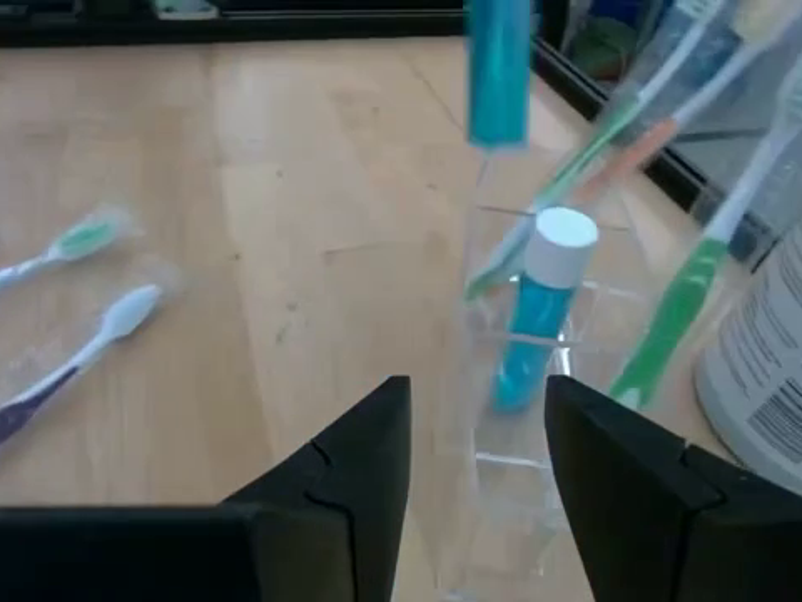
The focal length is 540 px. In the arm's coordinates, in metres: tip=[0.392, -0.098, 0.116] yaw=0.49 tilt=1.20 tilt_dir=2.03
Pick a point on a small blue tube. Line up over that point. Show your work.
Small blue tube: at (532, 310)
Spot straight below the gripper: below the picture
Offset right in the picture ≈ 0.037 m
Offset up in the picture ≈ 0.090 m
Picture right, in the arm's axes = (cos(yaw), sin(yaw)) = (cos(0.49), sin(0.49)) = (0.882, 0.471)
Picture up, in the arm's axes = (-sin(yaw), cos(yaw)) = (-0.471, 0.882)
Move = offset right * picture right + offset up * picture up = 0.037 * (0.882, 0.471) + 0.090 * (-0.471, 0.882) = (-0.010, 0.097) m
Target = tip + move = (0.392, -0.098) + (-0.010, 0.097) = (0.382, -0.001) m
Length of the move = sqrt((-0.010)^2 + 0.097^2) = 0.098 m
Lined up before the move (within 0.02 m)? 0.098 >= 0.02, so no
